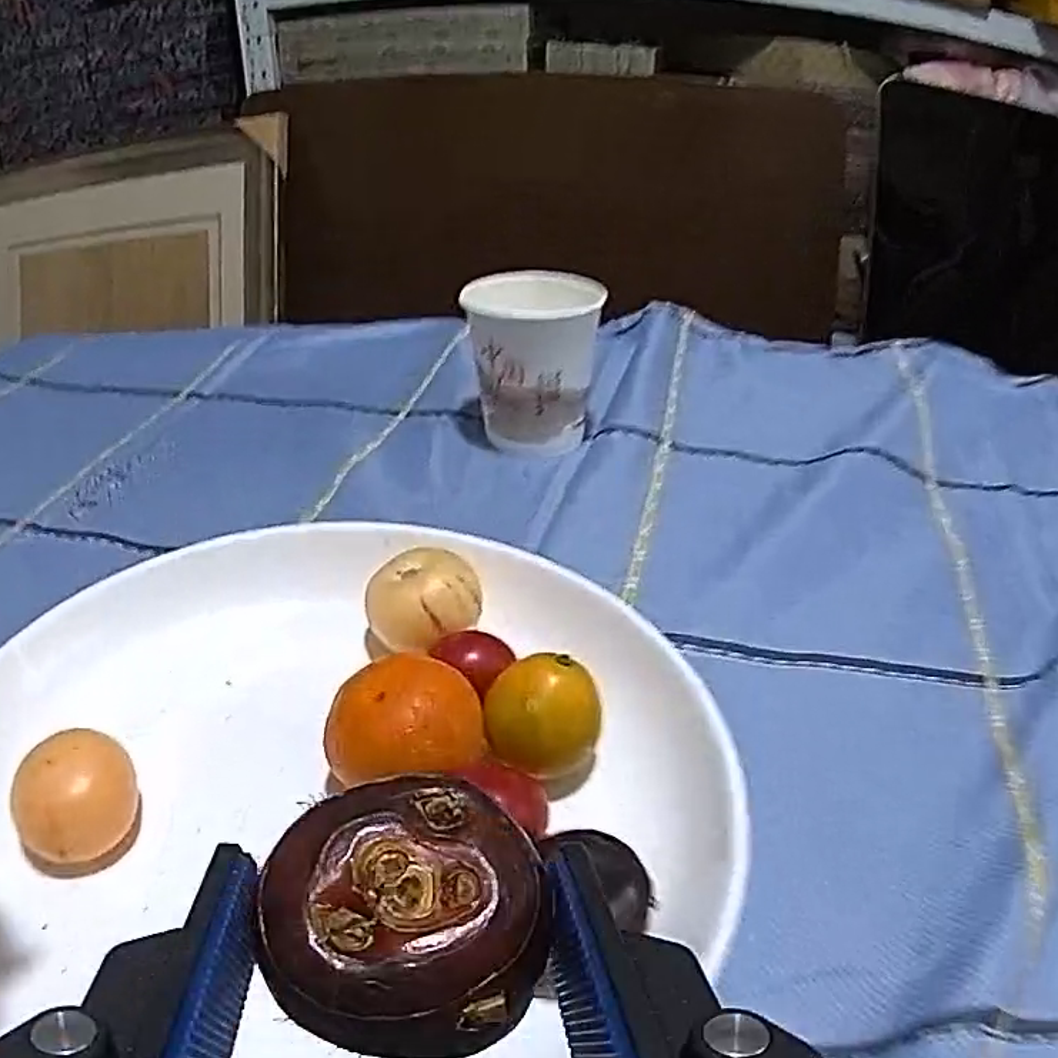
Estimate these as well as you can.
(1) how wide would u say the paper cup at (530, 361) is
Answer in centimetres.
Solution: 6.2 cm.
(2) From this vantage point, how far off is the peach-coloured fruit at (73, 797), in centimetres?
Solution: 24.6 cm.
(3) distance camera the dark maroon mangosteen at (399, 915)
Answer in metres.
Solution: 0.108 m.
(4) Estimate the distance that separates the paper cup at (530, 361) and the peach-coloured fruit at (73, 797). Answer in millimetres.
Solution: 294 mm.
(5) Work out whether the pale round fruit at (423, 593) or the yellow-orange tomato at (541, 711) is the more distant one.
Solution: The pale round fruit.
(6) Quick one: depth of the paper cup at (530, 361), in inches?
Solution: 16.2 in.
